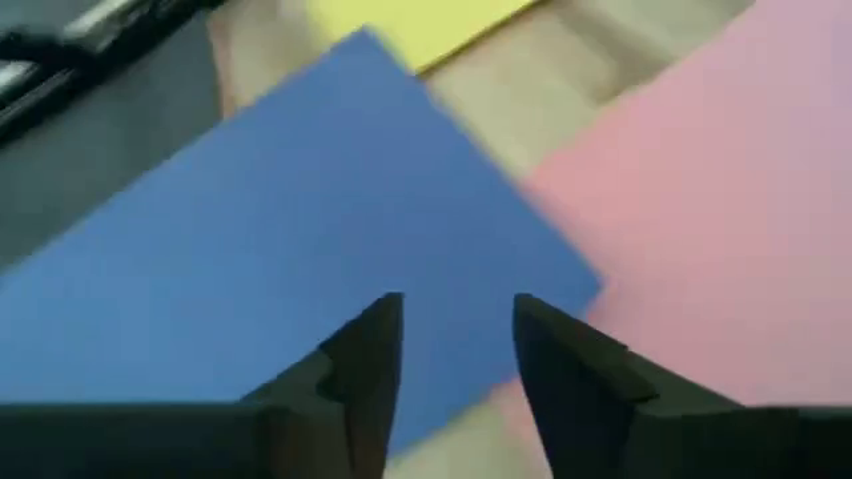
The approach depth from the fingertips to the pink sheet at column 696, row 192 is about 2.6 inches.
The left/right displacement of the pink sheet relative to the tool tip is 3.7 inches to the right.
